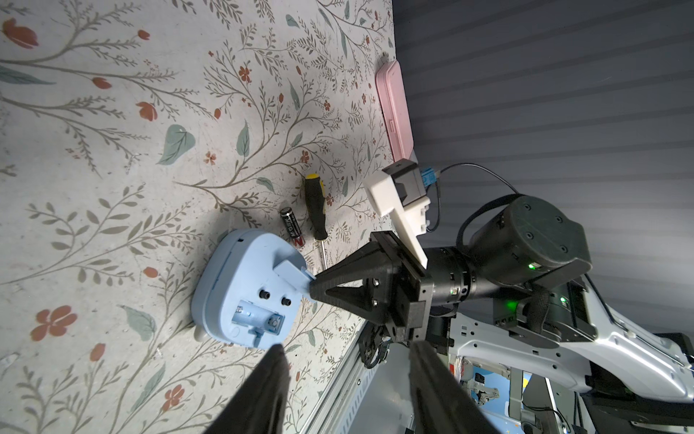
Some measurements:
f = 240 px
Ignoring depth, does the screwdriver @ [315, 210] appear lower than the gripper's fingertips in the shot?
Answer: No
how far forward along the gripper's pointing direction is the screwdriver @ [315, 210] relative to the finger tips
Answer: 21.1 cm
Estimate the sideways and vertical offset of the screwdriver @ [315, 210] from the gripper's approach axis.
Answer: Left: 3.8 cm, down: 4.1 cm
